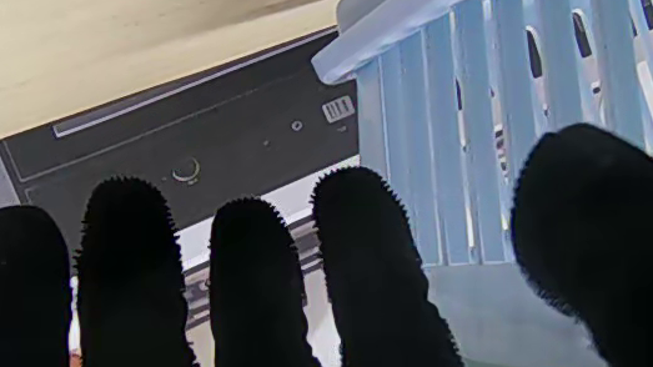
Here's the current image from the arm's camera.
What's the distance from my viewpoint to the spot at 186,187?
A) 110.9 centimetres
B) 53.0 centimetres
B)
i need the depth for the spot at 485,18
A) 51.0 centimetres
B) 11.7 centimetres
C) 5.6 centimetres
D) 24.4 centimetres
D)
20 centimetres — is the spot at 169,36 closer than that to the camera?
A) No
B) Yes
A)
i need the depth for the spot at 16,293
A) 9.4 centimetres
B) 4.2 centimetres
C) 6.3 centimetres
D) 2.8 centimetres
A)
